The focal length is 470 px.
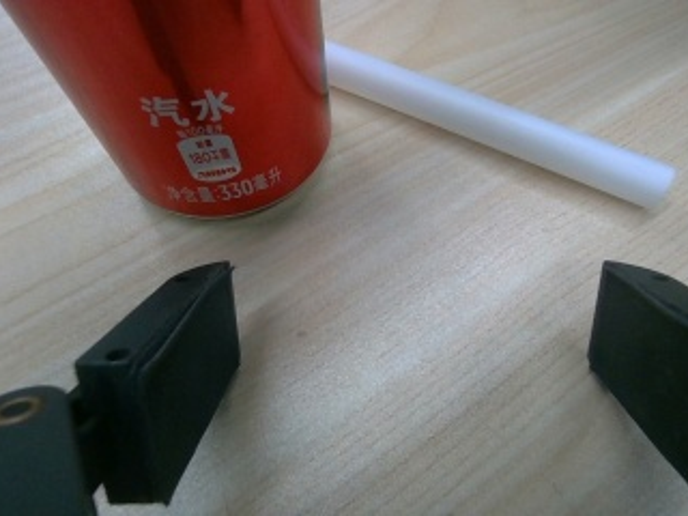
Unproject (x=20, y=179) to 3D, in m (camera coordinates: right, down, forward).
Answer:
(-0.088, -0.021, 0.134)

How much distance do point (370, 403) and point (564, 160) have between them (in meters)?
0.082

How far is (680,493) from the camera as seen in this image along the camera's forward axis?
0.284 feet

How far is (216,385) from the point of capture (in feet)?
0.277

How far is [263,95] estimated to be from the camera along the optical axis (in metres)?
0.094

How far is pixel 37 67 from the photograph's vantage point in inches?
6.17

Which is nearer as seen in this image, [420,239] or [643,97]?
[420,239]

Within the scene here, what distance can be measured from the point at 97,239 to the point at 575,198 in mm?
125

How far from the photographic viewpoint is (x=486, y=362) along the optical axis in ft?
0.334

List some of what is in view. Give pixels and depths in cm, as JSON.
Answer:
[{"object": "can", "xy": [192, 97], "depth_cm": 8.8}, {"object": "tube", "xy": [506, 130], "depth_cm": 12.6}]

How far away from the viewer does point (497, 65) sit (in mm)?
148

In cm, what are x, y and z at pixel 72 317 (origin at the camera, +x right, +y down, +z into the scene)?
(-6.3, 1.4, 11.3)

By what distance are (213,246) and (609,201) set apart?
10.5 cm

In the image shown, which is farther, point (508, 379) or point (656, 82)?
point (656, 82)

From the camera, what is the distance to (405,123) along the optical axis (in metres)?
0.137

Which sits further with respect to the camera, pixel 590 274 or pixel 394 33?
pixel 394 33

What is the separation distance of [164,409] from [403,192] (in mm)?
81

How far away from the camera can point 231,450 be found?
0.097 m
